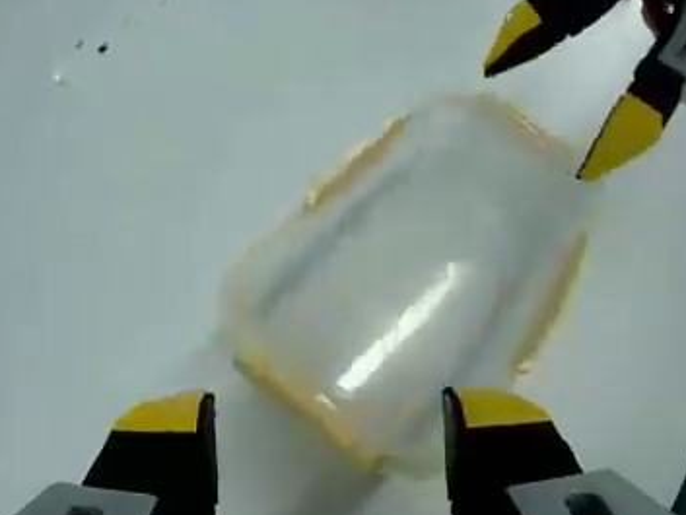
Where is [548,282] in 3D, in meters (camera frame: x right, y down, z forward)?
(0.131, 0.019, 0.241)

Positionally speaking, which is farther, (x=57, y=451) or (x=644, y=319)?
(x=644, y=319)

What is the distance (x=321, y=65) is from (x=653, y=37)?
57.1 cm

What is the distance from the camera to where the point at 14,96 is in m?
0.255

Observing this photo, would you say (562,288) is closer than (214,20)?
Yes

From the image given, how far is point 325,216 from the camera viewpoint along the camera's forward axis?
0.795 ft

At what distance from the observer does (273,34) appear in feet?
1.022

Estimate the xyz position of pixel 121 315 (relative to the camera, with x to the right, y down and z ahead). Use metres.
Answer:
(-0.119, 0.035, 0.201)

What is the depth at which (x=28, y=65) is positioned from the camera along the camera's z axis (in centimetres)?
27.2

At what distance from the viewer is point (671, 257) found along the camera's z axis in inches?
10.37

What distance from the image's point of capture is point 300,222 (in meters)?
0.239

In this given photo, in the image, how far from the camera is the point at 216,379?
0.195m

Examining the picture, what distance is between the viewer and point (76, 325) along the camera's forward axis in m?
0.193

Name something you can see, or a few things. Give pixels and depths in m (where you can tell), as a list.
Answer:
- clear plastic food container (409,282)
- white table (49,220): 0.216 m
- yellow latches (356,166)

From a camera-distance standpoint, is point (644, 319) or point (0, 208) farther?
point (644, 319)

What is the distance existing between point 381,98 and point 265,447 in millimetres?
246

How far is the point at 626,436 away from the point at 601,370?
5.1 centimetres

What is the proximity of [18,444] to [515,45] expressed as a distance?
1.143ft
